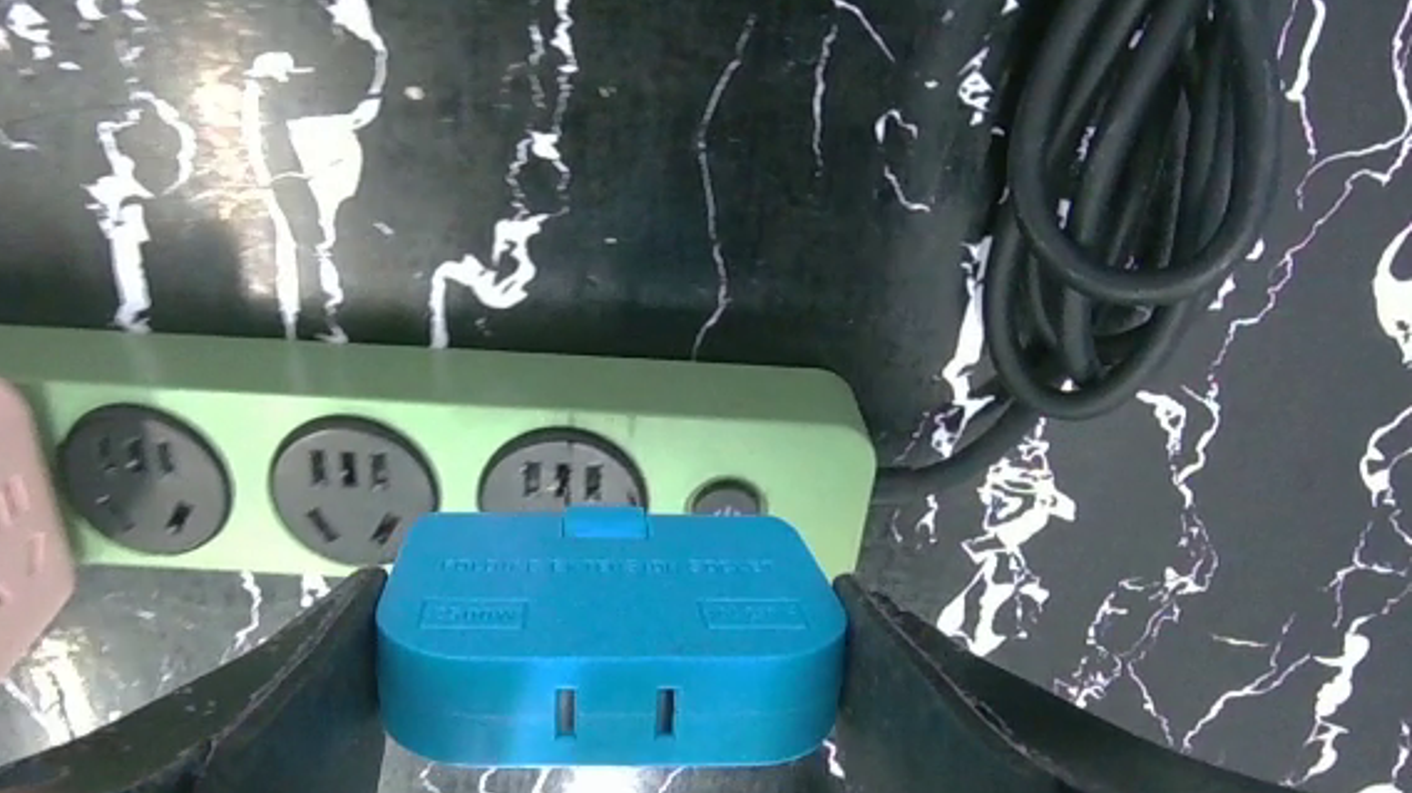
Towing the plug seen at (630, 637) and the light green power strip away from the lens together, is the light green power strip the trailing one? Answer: No
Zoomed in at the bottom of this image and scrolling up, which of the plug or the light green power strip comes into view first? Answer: The plug
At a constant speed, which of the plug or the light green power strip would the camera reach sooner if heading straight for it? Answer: The plug
